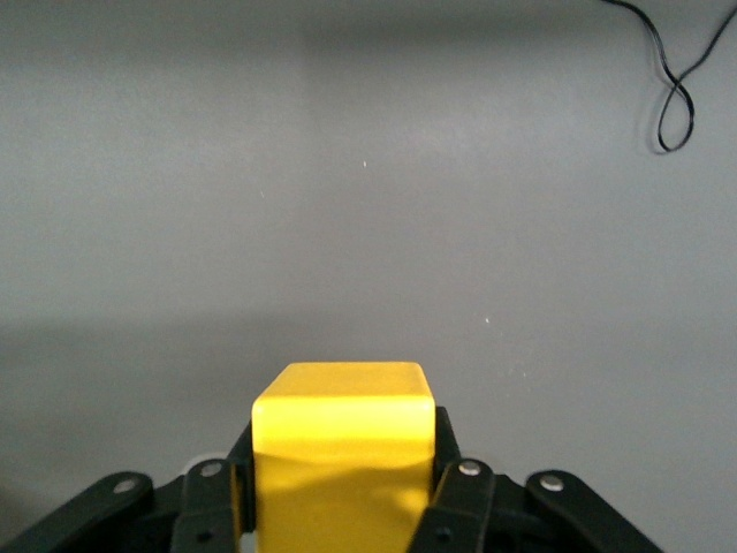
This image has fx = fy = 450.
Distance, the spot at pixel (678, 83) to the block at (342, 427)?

55.5 cm.

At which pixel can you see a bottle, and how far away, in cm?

Bottle not visible.

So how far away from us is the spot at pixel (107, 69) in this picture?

48.5 cm.

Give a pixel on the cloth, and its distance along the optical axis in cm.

Not in frame.

